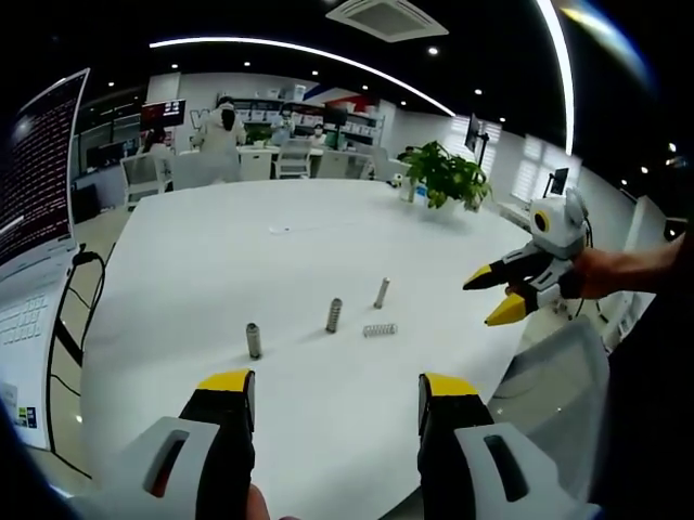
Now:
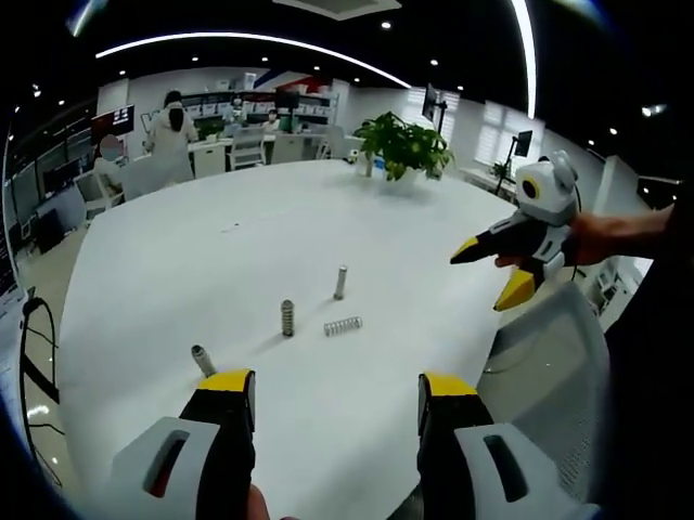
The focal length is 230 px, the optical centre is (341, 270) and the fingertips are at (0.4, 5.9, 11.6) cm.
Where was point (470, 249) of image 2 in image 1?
[483, 277]
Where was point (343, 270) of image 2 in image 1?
[386, 281]
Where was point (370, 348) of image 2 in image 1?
[401, 354]
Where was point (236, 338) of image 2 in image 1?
[283, 327]
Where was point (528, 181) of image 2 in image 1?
[539, 214]
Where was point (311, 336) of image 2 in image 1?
[351, 335]
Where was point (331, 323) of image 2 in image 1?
[370, 326]
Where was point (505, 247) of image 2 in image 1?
[515, 276]
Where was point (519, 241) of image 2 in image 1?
[529, 271]
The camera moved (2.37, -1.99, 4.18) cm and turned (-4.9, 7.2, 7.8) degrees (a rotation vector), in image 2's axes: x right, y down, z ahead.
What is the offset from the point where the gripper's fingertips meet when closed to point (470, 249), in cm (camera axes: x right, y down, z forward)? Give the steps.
In image 1: (483, 277)
Lens distortion: too large to triangulate
Depth by eye ≈ 26.2 cm
Right of the camera ≈ 16.5 cm
Down from the camera ≈ -2.7 cm
From the fingertips = (right, down, depth) - fingertips = (16.5, -2.7, 26.2) - (0.4, 5.9, 11.6) = (16.1, -8.6, 14.6) cm
Between the fingers? no
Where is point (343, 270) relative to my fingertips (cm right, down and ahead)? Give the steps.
In image 1: (386, 281)
Lens distortion: too large to triangulate
Depth by eye ≈ 32.7 cm
Right of the camera = (x - centre x) * depth / focal length = (343 - 341) * 32.7 / 230 = 0.3 cm
Down from the camera = (y - centre y) * depth / focal length = (270 - 270) * 32.7 / 230 = 0.0 cm
From the fingertips = (right, down, depth) - fingertips = (0.3, 0.0, 32.7) - (0.4, 5.9, 11.6) = (-0.1, -5.9, 21.1) cm
Between the fingers? no
